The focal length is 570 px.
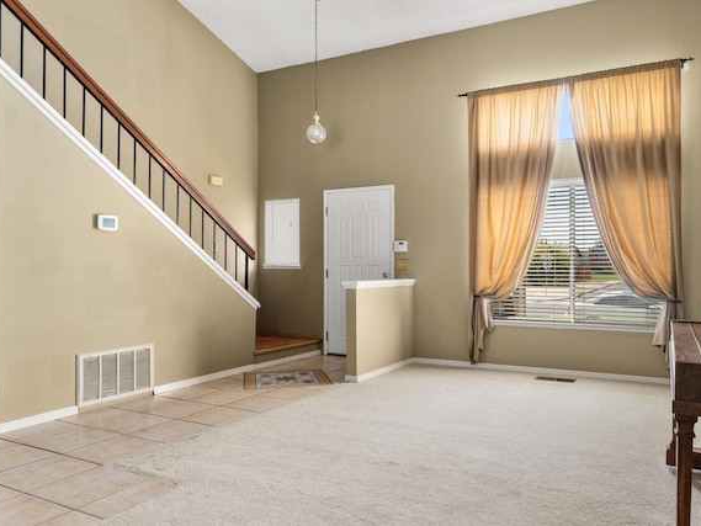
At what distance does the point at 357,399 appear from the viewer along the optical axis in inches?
188

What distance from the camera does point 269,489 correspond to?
2.82m

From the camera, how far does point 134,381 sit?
4883 millimetres

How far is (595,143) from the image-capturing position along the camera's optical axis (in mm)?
5539

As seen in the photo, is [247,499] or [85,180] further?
[85,180]

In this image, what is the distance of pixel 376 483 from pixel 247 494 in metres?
0.65

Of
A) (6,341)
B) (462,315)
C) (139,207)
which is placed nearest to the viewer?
(6,341)

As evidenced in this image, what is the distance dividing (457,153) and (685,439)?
4.81 m

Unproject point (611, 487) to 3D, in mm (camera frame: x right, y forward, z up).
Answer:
(1312, 2822, -1126)

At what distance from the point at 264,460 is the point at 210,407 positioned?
4.82 feet

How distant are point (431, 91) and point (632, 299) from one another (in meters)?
3.15

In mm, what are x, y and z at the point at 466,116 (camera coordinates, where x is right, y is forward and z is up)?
(1299, 6327, 1643)

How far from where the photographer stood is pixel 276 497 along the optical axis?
272cm

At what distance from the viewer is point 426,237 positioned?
658 cm

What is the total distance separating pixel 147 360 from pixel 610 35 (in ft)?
17.7

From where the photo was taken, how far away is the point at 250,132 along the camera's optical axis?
7.80m

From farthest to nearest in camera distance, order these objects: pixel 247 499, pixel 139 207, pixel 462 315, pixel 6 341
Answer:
pixel 462 315 > pixel 139 207 > pixel 6 341 > pixel 247 499

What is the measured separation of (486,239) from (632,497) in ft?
12.1

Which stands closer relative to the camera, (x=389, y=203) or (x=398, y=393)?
(x=398, y=393)

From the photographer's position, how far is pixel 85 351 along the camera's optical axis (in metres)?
4.48

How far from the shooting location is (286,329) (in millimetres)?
7687

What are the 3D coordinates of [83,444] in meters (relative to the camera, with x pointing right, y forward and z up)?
(-1.71, 3.65, -1.16)

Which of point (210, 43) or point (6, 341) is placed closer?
point (6, 341)
